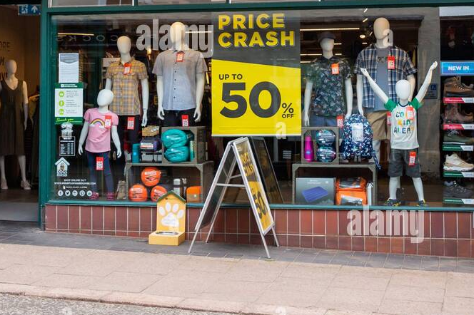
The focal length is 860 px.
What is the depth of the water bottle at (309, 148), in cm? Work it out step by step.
Edges: (308, 134), (308, 162)
Physical span ≈ 31.5 cm
Apparent span = 162 − 134 = 28 px
Distance from the camera = focal length × physical span ÷ apparent span = 860 × 31.5 ÷ 28 = 967.5 cm
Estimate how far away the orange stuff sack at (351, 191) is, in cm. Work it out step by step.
Edges: (335, 191), (367, 191)
Physical span ≈ 35.4 cm
Apparent span = 367 − 335 = 32 px
Distance from the camera = focal length × physical span ÷ apparent span = 860 × 35.4 ÷ 32 = 951.4 cm
